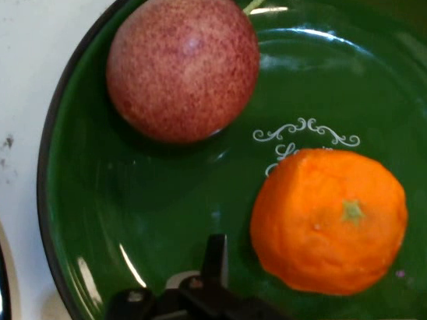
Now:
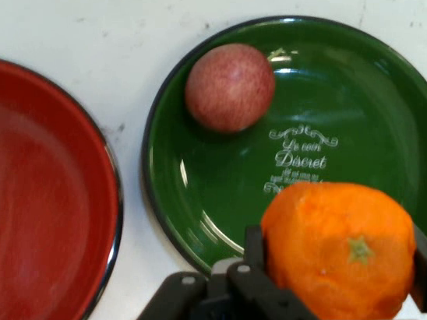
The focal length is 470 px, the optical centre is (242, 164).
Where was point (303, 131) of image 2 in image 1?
[306, 126]
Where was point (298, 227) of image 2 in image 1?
moved
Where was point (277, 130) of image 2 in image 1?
[266, 128]
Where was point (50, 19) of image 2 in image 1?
out of view
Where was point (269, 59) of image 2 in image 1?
[248, 12]
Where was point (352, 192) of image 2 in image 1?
moved
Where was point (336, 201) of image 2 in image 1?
moved
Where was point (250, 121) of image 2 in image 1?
[223, 123]
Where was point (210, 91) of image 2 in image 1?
[149, 78]
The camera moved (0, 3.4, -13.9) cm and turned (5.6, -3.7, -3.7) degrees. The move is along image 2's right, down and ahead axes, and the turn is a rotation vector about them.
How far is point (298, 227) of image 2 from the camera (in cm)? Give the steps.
Match in image 1: it moved, so can't triangulate
Depth by eye ≈ 15.5 cm
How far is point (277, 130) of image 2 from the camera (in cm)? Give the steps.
Match in image 1: (266, 128)
Lens distortion: small
With the camera's turn undone = (266, 128) rotated by (-5.6, 3.7, 3.7) degrees = (297, 177)
Disparity in y = 177 − 130 = 47 px
Pixels from centre = 177 − 164 = 13 px
Depth = (focal length × move down − pixels from centre × move ahead) ÷ disparity = (470 × 3.4 − 13 × (-13.9)) ÷ 47 = (1598 − (-180.7)) ÷ 47 = 1778.7 ÷ 47 = 37.8 cm
